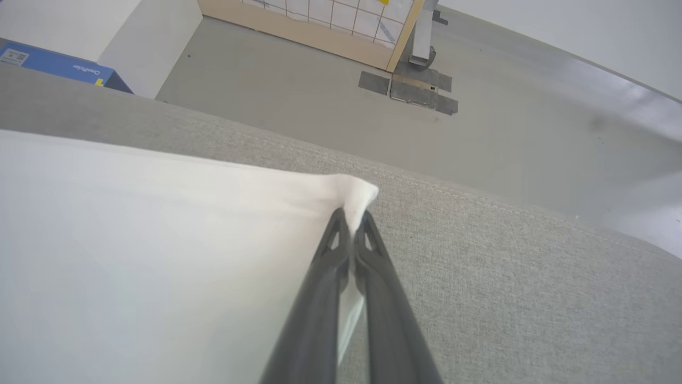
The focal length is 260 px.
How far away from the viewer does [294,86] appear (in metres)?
0.540

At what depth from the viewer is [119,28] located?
1.254 feet

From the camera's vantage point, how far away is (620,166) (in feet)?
1.996

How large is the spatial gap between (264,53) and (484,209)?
55.1cm

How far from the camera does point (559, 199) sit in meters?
0.545

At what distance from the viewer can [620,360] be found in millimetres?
144

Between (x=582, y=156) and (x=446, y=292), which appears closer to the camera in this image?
(x=446, y=292)

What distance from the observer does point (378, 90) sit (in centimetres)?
56.1

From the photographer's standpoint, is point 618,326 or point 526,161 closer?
point 618,326

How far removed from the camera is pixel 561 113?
0.624m

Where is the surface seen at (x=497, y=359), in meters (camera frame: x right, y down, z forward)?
(0.081, 0.086, 0.131)

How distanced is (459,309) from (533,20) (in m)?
0.695

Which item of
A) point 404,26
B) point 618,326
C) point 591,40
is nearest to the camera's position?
point 618,326

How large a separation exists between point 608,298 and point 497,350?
94 mm

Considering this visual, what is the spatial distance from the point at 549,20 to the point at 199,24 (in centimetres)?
75.5

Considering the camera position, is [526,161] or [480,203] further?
[526,161]

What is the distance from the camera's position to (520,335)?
0.137 m

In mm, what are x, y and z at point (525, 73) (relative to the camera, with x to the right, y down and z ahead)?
(469, -298, 645)

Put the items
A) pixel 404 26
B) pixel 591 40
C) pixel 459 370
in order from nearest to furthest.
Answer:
pixel 459 370 < pixel 404 26 < pixel 591 40

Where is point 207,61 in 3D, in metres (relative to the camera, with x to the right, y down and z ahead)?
(-0.270, -0.267, 0.531)

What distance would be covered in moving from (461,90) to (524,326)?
574mm

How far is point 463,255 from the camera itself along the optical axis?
0.149 meters

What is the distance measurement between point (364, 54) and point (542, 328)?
54.8 cm
